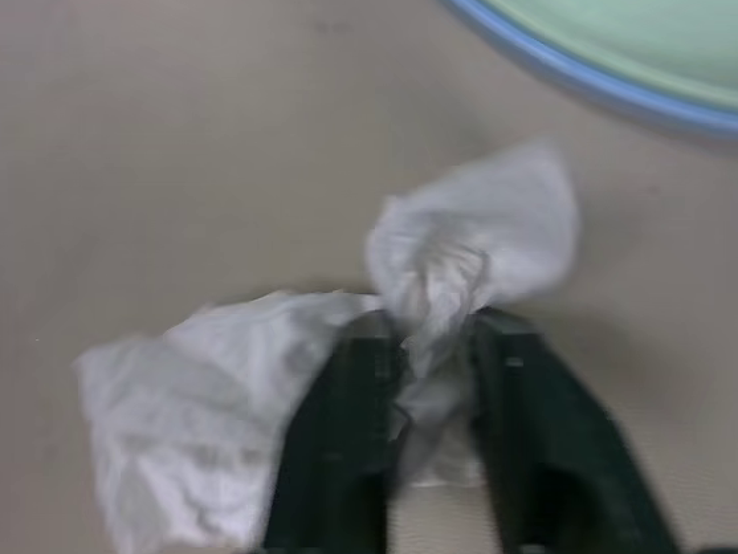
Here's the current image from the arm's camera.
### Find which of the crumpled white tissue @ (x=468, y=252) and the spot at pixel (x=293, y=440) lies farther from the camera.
The crumpled white tissue @ (x=468, y=252).

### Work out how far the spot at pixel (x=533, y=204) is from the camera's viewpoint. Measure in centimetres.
9.4 cm.

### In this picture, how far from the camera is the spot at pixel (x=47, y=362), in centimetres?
11.7 cm.

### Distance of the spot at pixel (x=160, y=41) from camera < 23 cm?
Yes.

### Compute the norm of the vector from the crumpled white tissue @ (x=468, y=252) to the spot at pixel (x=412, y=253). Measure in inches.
0.4 in.

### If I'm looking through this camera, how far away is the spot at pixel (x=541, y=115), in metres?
0.112 m.

